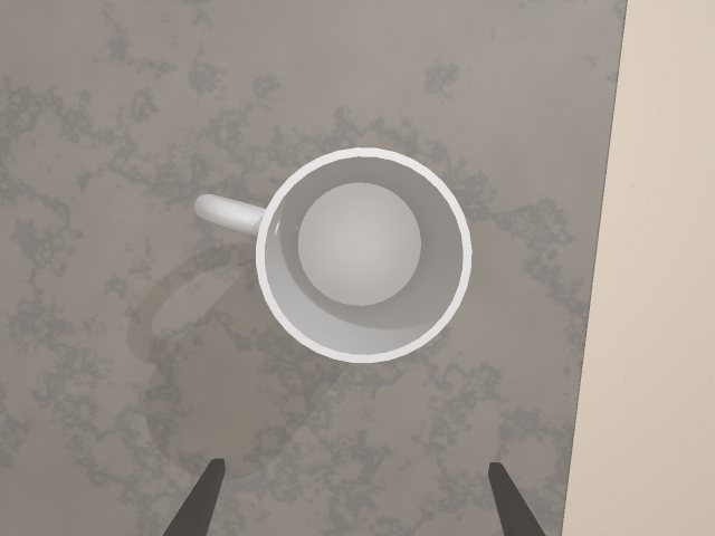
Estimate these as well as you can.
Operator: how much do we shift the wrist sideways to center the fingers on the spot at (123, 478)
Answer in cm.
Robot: left by 14.0 cm
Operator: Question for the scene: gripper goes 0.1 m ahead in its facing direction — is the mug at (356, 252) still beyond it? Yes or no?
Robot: yes
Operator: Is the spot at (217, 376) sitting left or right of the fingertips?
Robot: left
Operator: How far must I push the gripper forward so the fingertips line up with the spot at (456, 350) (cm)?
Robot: 15.2 cm
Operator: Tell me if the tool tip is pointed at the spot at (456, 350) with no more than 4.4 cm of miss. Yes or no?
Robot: no
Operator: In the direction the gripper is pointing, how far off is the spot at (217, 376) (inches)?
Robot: 5.7 in
